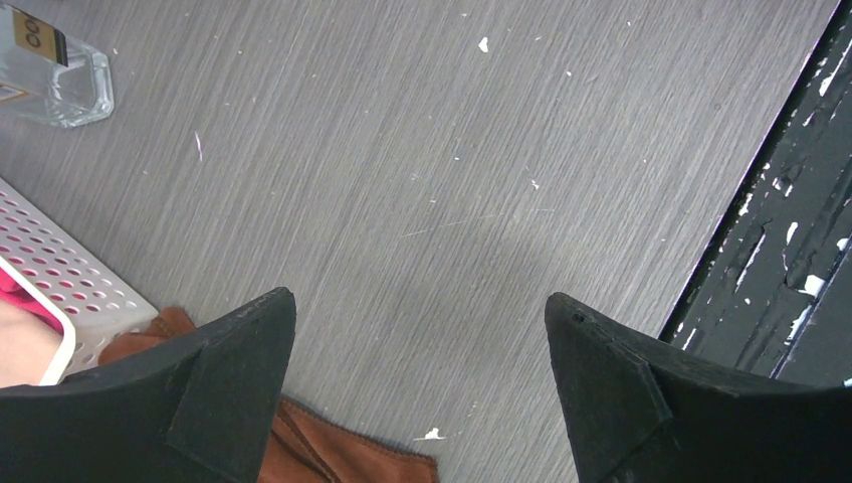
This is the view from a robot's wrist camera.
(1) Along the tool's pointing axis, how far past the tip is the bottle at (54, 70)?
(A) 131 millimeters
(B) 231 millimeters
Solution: (B) 231 millimeters
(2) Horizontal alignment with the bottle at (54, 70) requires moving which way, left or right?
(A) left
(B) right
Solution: (A) left
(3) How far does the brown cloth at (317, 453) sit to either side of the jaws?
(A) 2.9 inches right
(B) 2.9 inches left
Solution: (B) 2.9 inches left
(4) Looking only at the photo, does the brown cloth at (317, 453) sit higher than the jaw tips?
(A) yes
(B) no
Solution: (B) no
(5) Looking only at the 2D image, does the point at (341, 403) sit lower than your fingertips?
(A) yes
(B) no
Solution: (A) yes
